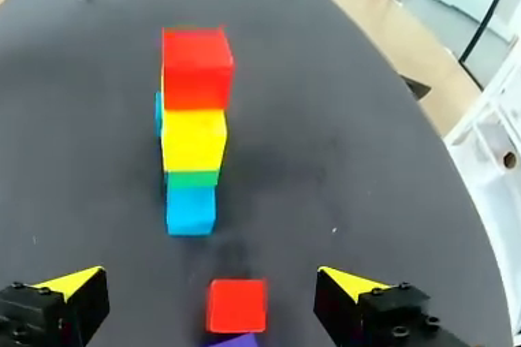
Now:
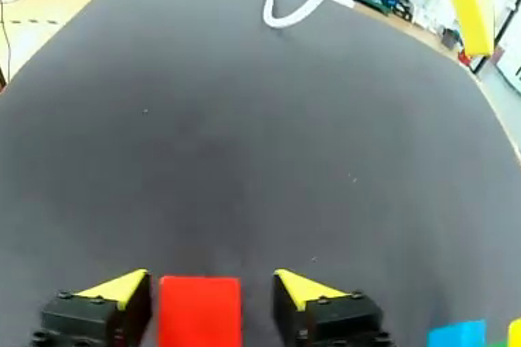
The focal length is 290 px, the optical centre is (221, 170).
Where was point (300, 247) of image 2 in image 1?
[65, 88]
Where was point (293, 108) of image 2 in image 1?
[81, 34]
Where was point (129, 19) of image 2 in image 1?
[4, 25]
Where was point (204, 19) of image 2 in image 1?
[45, 9]
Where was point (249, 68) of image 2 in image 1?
[62, 25]
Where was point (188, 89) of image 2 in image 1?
[27, 46]
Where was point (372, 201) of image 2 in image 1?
[118, 59]
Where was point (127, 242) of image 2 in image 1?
out of view
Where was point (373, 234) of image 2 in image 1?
[114, 73]
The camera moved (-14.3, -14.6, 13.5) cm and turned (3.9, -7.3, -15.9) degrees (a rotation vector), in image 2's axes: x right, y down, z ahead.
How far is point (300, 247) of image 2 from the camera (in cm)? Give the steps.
In image 1: (65, 88)
Lens distortion: too large to triangulate
Depth ≈ 15.0 cm
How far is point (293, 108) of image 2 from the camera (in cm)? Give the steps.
In image 1: (81, 34)
Lens distortion: too large to triangulate
Depth ≈ 21.3 cm
